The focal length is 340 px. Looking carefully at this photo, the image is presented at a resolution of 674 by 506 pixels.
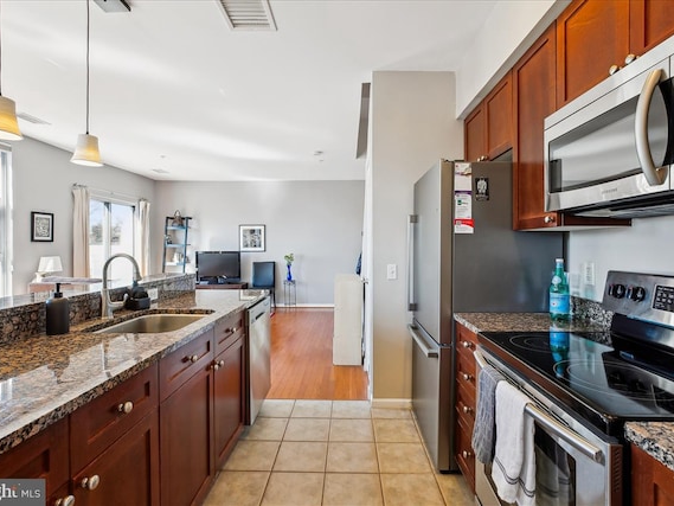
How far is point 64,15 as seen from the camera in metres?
2.14

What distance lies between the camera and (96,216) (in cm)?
608

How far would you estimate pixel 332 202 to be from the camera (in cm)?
733

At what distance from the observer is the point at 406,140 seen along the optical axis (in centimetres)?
266

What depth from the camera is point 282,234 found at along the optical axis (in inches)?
291

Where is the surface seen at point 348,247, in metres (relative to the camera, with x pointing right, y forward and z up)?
(0.26, 7.32, 0.13)

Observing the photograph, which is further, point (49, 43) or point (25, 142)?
point (25, 142)

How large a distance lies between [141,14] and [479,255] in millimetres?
2477

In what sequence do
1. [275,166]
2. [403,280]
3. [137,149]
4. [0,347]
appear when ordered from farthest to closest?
[275,166] > [137,149] > [403,280] > [0,347]

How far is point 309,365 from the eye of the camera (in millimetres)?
3691

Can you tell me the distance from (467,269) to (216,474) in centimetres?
174

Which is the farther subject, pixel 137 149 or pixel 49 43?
pixel 137 149

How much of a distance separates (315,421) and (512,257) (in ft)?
5.78

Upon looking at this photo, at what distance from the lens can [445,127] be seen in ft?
8.71

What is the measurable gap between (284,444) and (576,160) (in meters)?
2.21

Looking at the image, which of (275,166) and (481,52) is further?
(275,166)

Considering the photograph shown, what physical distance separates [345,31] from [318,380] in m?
2.87

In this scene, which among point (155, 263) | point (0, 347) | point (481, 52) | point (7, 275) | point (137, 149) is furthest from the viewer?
point (155, 263)

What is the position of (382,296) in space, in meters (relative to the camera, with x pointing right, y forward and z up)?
(0.35, 2.63, -0.34)

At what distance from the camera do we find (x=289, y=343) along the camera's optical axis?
4.63 meters

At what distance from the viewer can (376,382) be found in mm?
2646

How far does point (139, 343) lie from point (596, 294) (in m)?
2.05

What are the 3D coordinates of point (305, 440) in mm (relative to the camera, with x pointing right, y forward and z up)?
(-208, 2236, -1231)
